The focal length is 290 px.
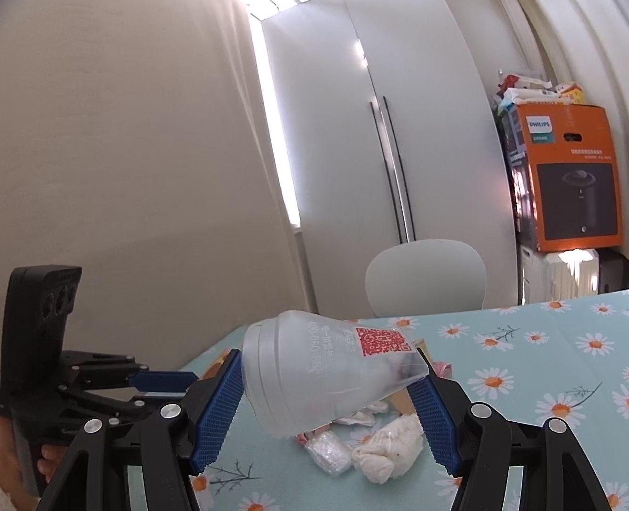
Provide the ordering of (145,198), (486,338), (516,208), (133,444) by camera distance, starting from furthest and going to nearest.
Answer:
(516,208) → (145,198) → (486,338) → (133,444)

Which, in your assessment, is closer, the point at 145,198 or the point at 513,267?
the point at 145,198

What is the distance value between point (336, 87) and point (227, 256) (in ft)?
3.264

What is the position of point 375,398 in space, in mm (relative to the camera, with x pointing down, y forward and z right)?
(51, 93, 22)

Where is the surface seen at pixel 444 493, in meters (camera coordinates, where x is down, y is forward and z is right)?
(0.188, 0.154, 0.105)

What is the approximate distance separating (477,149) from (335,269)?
870mm

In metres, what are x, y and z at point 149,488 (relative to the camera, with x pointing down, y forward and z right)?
(0.050, 0.040, -0.037)

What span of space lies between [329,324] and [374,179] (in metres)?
1.201

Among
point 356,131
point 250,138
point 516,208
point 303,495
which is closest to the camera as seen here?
point 303,495

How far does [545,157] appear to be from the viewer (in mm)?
709

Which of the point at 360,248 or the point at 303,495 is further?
the point at 360,248

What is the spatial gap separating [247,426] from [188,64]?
2.957 ft

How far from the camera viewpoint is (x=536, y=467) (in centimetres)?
4.5

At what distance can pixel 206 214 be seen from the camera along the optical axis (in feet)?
2.160

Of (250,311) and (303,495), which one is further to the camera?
(250,311)

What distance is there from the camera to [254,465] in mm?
235

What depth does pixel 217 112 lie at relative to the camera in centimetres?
76.0

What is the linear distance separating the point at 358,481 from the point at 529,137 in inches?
41.86

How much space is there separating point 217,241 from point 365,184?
0.788 meters

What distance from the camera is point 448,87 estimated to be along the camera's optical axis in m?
1.008

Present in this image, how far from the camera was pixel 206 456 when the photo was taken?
65 mm

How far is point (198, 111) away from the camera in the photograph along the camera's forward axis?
0.679 meters

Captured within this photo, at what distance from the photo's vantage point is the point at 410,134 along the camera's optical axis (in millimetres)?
1119
